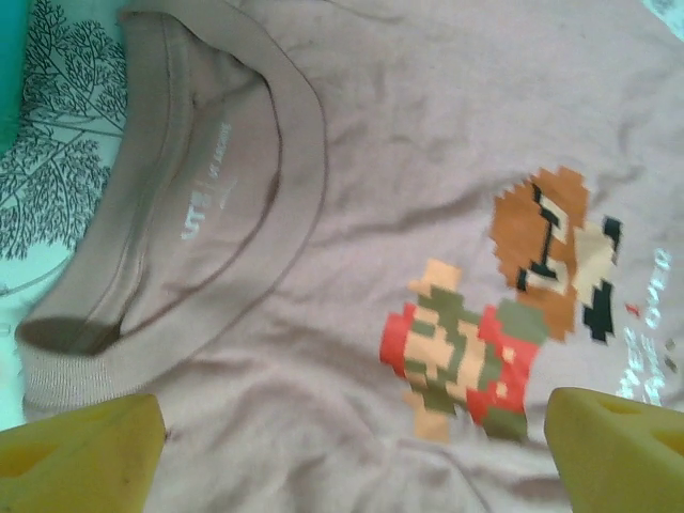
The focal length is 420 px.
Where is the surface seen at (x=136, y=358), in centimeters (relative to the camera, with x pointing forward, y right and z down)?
(17.8, -9.0, 4.4)

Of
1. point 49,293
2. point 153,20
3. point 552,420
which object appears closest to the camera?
point 552,420

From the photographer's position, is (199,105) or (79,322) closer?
(79,322)

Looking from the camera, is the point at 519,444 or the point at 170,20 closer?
the point at 170,20

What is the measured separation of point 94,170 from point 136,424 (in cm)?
13.5

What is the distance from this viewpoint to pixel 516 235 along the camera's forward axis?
0.833 feet

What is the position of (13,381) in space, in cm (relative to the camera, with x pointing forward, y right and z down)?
(16.3, -13.2, 4.9)

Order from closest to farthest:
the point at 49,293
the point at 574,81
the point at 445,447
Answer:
1. the point at 49,293
2. the point at 445,447
3. the point at 574,81

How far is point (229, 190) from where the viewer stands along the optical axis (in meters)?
0.20

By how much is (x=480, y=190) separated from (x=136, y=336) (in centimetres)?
19.8

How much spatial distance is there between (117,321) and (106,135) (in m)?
0.08

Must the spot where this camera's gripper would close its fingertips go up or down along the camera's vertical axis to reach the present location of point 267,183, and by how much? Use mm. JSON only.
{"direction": "up", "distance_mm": 71}

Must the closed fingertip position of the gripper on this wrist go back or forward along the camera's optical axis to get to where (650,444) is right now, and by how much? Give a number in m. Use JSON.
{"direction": "back", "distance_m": 0.028}

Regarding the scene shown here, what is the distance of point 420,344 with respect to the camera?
22.6 cm

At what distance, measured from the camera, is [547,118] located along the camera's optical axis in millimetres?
270

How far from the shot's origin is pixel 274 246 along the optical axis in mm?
203

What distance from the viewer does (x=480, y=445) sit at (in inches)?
9.21

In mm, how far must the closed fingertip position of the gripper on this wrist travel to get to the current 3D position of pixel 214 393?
116

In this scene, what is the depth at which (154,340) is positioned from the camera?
0.18 meters

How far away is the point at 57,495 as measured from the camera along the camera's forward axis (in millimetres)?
63

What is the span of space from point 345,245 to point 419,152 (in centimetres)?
7.0

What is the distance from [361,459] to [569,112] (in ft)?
0.83

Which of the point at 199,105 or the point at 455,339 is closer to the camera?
the point at 199,105

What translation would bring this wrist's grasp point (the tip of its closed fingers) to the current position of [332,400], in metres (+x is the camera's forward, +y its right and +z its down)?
(0.113, -0.008, 0.037)

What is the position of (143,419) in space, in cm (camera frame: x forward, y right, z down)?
(8.7, -4.3, 3.4)

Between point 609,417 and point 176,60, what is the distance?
0.21 metres

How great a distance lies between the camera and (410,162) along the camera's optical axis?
0.23m
